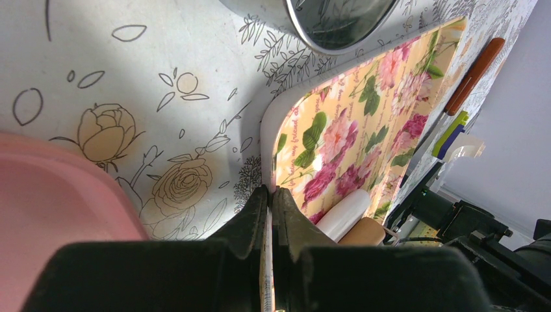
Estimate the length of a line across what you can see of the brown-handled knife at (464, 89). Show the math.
Actual size ≈ 22.1 cm
Opposite edges: (408, 172), (500, 38)
Apparent size = √((500 − 408)² + (172 − 38)²) = 163 px
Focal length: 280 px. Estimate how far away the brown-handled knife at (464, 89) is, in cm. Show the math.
Distance from the camera = focal length × actual size / apparent size = 280 × 22.1 / 163 = 38.0 cm
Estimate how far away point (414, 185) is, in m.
0.532
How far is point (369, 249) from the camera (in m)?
0.033
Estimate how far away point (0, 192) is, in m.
0.070
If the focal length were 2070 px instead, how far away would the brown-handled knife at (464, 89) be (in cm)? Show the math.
Distance from the camera = focal length × actual size / apparent size = 2070 × 22.1 / 163 = 280.7 cm
